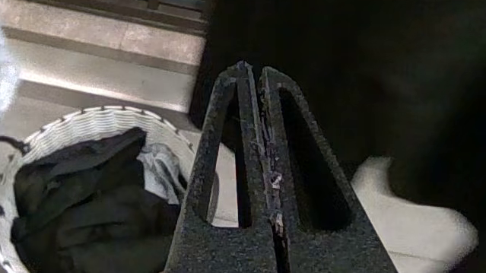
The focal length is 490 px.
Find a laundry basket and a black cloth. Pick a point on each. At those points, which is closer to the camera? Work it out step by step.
Laundry basket: pixel (98, 122), depth ≈ 94.5 cm
Black cloth: pixel (94, 225), depth ≈ 81.7 cm
Depths: 81.7 < 94.5
Closer to the camera: black cloth
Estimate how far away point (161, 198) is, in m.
0.864
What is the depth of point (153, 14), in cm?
113.5
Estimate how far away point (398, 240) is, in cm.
120.9
